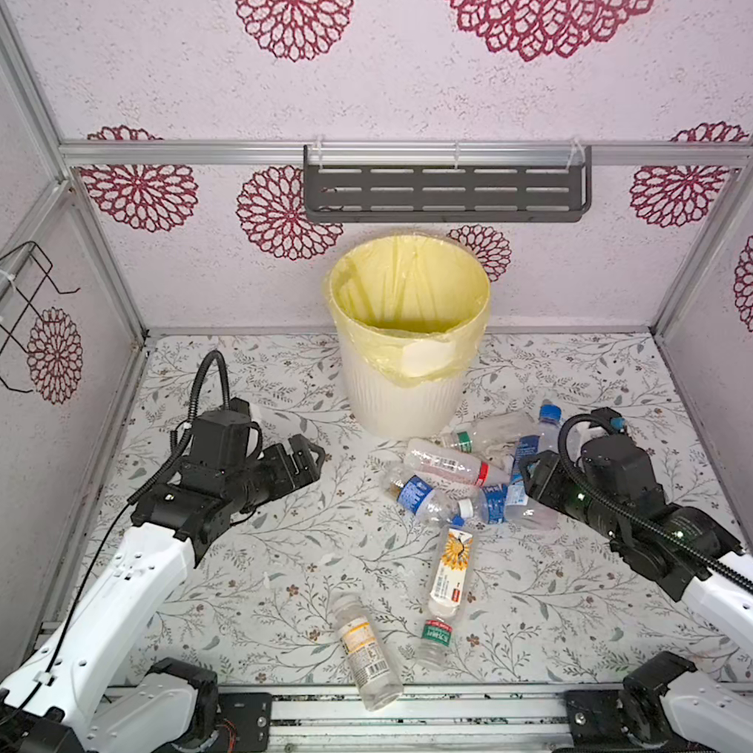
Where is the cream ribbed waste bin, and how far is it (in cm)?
(409, 349), 82.6 cm
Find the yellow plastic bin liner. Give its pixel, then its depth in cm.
(411, 307), 107.9 cm
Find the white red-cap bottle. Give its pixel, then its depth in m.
(450, 460), 0.960 m
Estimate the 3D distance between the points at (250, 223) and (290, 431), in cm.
41.2
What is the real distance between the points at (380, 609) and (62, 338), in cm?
72.8
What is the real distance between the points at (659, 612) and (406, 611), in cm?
39.1
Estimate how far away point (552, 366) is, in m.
1.18
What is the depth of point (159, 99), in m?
0.89
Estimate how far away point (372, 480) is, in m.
1.00
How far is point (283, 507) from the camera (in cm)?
96.6
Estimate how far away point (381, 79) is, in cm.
87.1
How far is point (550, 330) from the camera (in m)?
1.26
